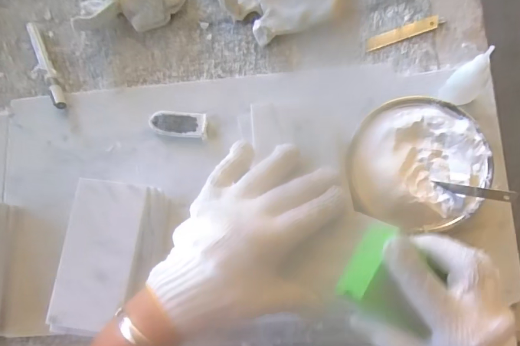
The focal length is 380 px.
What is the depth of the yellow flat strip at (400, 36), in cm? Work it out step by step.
Endpoints: (365, 48), (443, 20)
Actual size ≈ 10.4 cm
Apparent size = √((443 − 365)² + (48 − 20)²) = 83 px
Depth = focal length × actual size ÷ apparent size = 380 × 10.4 ÷ 83 = 47.6 cm
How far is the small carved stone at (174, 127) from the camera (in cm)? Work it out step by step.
Endpoints: (148, 122), (207, 126)
Actual size ≈ 7.1 cm
Apparent size = √((207 − 148)² + (126 − 122)²) = 59 px
Depth = focal length × actual size ÷ apparent size = 380 × 7.1 ÷ 59 = 45.7 cm
